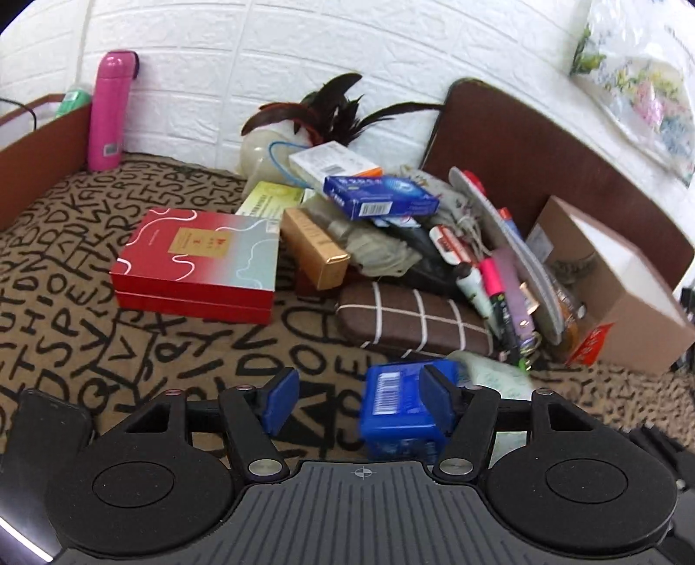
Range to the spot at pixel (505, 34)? It's 33.7 centimeters away.
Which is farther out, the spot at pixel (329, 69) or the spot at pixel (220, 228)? I think the spot at pixel (329, 69).
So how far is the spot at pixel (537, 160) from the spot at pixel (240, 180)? Roughly 48.2 centimeters.
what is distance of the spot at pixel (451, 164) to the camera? Looks like 47.2 centimeters.
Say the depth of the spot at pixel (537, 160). Roughly 45.6 centimeters from the viewpoint.
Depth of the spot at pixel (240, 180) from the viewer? That's 44.3 centimeters.
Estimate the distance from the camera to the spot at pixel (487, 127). Roughly 42.8 centimeters from the viewpoint.
